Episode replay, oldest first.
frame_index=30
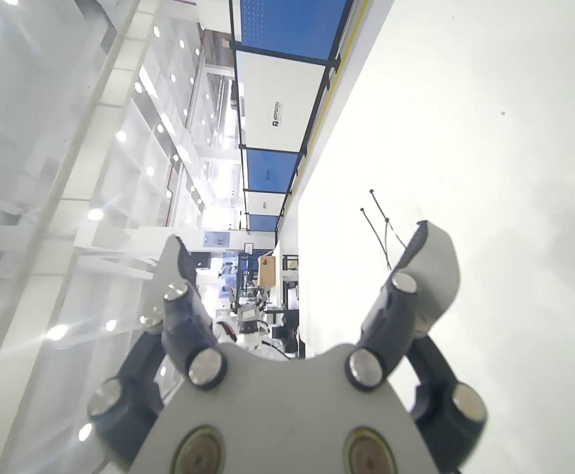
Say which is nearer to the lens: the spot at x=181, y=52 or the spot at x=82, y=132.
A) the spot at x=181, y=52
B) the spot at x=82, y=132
B)
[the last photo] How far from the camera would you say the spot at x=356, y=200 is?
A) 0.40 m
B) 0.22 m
A)
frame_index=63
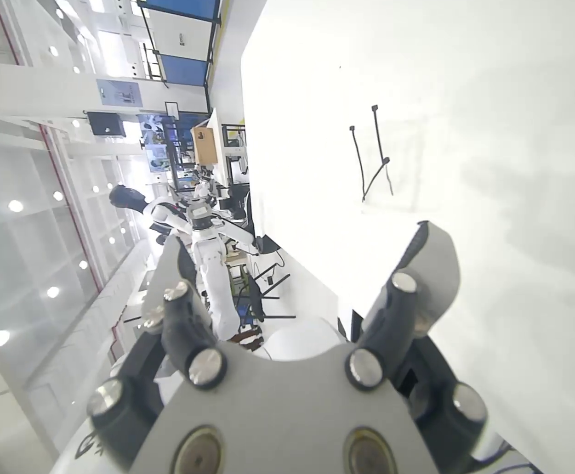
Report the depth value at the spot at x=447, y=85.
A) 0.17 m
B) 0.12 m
A)
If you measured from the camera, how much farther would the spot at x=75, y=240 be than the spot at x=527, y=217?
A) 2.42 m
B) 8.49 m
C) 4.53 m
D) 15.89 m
C)
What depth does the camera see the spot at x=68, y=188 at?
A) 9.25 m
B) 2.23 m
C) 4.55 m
C)
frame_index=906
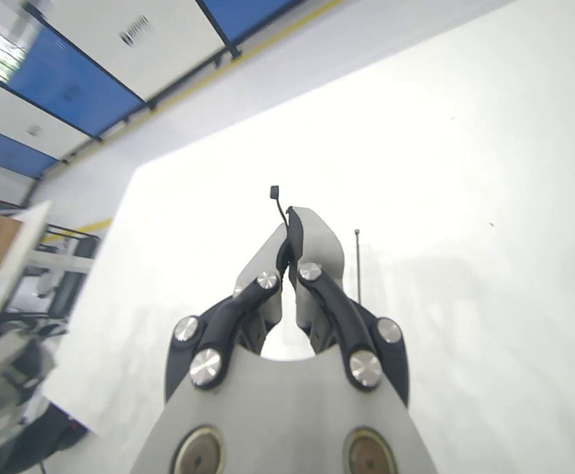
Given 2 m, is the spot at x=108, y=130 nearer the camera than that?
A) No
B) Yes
A)
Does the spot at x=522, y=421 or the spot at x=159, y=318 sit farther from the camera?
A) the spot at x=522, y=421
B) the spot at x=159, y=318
B)
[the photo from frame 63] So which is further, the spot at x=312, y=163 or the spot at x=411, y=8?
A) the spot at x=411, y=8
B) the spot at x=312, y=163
B)
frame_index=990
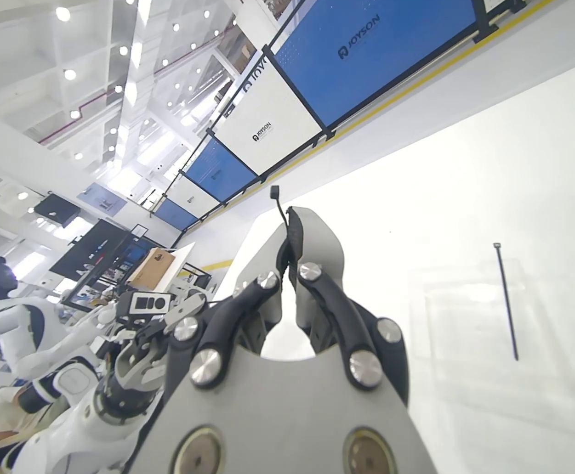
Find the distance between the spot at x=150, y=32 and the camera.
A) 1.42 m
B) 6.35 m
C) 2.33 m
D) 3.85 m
D)
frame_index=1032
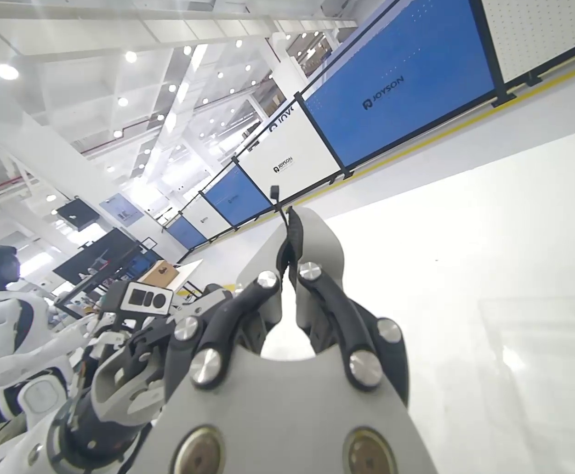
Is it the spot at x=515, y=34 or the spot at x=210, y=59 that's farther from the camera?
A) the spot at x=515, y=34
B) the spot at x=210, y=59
B)
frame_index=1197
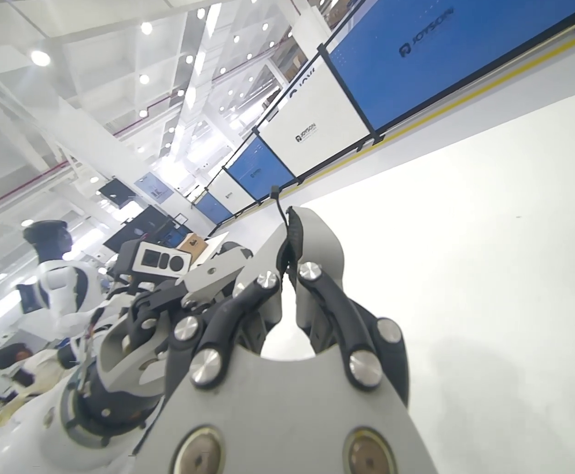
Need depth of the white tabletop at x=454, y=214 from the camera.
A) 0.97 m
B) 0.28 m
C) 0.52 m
B)
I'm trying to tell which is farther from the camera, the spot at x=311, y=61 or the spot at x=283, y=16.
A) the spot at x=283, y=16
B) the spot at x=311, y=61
A)
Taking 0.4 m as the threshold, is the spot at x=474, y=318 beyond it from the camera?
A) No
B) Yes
A)
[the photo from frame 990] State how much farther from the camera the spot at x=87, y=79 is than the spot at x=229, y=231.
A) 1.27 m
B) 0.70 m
A)
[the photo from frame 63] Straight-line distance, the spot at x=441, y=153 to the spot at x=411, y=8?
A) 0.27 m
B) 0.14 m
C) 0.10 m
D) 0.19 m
B)
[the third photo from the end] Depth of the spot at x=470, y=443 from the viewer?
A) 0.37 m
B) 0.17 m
B)
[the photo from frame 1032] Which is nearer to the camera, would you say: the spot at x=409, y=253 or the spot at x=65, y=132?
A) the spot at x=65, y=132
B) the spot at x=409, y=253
B)
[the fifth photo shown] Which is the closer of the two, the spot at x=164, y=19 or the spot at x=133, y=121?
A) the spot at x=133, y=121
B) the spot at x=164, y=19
B)
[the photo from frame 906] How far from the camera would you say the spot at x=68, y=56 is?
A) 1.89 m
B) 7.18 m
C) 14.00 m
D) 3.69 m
A)
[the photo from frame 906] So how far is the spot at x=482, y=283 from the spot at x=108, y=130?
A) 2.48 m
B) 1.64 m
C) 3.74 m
C)
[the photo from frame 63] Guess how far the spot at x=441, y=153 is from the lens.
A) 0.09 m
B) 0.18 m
B)
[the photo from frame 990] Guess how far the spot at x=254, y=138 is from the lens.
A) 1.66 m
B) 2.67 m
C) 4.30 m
B)
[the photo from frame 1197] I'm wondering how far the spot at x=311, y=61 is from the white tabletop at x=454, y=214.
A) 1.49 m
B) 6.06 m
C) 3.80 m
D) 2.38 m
D)
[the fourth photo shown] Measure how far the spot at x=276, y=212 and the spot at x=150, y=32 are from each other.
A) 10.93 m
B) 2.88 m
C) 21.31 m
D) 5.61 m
D)
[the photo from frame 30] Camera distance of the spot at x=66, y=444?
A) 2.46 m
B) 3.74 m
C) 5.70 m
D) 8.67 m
B)
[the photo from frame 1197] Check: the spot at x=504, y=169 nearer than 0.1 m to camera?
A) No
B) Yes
A)
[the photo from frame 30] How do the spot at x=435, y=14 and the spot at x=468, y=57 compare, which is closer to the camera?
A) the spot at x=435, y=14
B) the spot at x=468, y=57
B)
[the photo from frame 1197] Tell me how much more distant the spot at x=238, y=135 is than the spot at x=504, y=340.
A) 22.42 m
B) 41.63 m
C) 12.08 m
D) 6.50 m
D)
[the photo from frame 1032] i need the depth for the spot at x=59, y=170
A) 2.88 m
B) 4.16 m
B)
